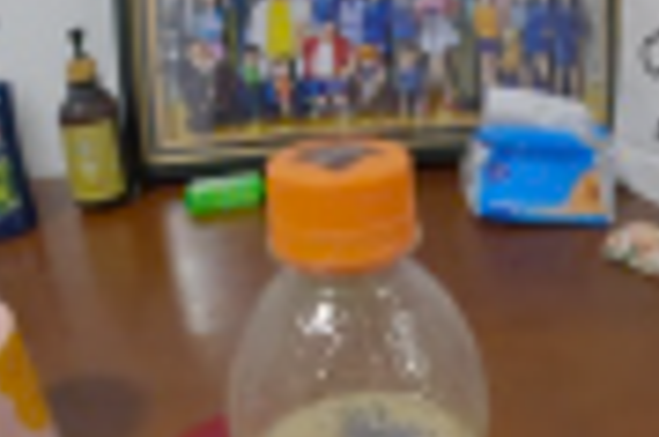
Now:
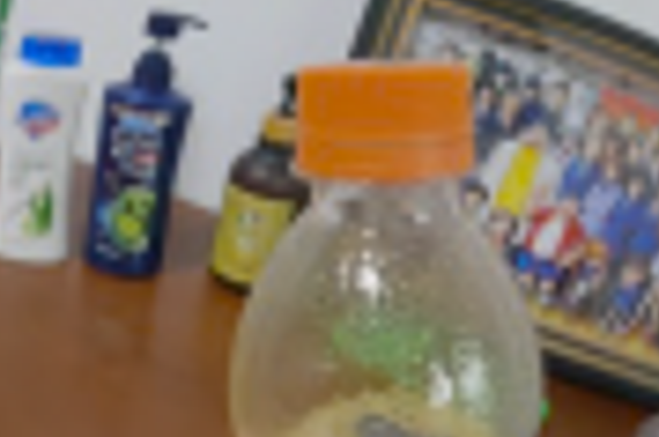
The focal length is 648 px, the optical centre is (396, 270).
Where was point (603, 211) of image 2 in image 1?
[357, 19]
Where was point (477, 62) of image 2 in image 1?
out of view
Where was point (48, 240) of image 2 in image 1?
out of view
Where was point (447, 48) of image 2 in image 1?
out of view
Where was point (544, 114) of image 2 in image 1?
out of view
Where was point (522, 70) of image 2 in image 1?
out of view
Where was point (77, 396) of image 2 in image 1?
out of view
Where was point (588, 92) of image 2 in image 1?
out of view
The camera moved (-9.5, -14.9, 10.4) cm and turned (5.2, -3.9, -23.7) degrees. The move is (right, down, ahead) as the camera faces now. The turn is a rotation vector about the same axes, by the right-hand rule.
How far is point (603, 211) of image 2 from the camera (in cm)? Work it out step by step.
In image 1: (357, 19)
Lens distortion: too large to triangulate
Depth by eye ≈ 62.5 cm
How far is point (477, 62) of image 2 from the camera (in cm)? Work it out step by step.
In image 1: out of view, so can't triangulate
Depth by eye ≈ 61.4 cm
